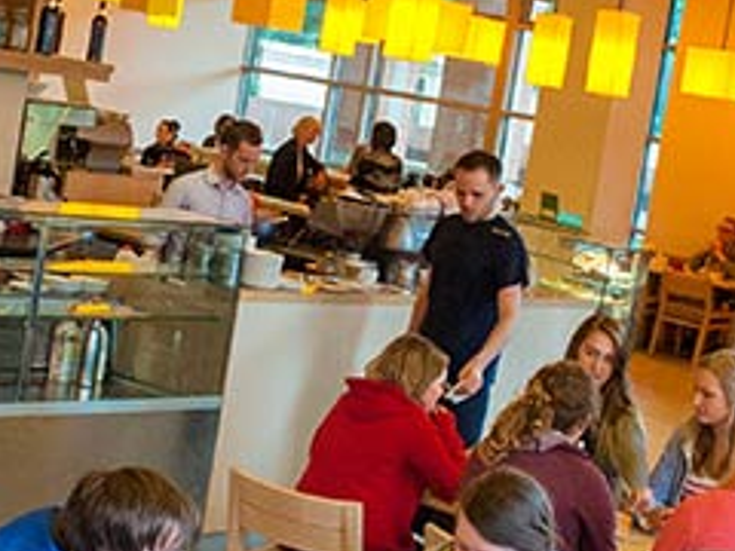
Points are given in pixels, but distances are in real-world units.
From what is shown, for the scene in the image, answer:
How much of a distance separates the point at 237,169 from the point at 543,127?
9622mm

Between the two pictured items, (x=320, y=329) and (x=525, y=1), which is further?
(x=525, y=1)

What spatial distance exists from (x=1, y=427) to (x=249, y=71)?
14.4 meters

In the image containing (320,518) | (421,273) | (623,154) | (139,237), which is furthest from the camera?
(623,154)

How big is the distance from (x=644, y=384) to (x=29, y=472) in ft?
29.2

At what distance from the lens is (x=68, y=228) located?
20.6 ft

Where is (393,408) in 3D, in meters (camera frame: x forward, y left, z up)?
(5.73, -0.07, -0.38)

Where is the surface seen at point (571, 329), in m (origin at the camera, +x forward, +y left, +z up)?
(9.31, -0.93, -0.25)

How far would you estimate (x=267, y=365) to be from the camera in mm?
7397

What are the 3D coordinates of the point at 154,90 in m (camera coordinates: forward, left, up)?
(19.64, 2.08, 1.81)

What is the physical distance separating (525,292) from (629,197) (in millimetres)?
9194

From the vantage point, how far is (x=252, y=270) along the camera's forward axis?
24.3 ft

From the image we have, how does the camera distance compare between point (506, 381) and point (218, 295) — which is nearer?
point (218, 295)

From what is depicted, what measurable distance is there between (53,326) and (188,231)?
22.5 inches

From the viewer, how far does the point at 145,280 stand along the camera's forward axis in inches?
262

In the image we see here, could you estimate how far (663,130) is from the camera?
17494 millimetres

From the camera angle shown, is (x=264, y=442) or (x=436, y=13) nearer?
(x=264, y=442)

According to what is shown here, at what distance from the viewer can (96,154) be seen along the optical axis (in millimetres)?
12043

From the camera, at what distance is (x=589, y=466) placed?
5218 mm

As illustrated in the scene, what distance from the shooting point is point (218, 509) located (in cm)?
727

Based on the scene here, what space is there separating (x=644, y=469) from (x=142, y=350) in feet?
5.68

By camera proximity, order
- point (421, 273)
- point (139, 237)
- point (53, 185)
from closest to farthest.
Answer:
1. point (139, 237)
2. point (421, 273)
3. point (53, 185)

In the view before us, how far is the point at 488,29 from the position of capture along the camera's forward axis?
460 inches
